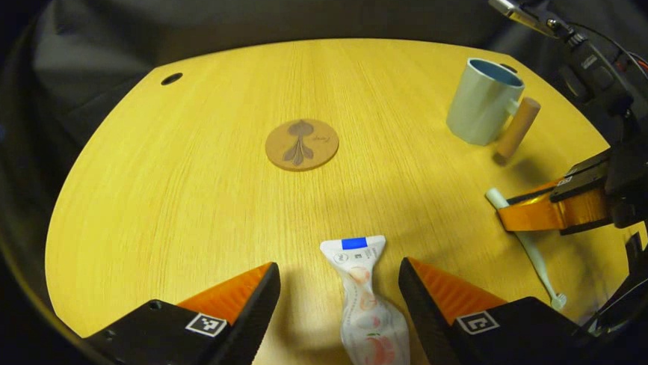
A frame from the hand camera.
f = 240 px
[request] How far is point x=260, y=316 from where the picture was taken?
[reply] Roughly 10.3 centimeters
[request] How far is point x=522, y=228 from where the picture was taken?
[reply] Roughly 14.3 centimeters
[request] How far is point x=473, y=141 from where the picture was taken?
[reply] Roughly 24.3 centimeters
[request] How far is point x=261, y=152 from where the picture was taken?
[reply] Roughly 25.8 centimeters
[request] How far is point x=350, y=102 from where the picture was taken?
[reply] Roughly 30.8 centimeters
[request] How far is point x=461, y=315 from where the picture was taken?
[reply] Roughly 7.5 centimeters
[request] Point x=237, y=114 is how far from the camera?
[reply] Roughly 30.7 centimeters
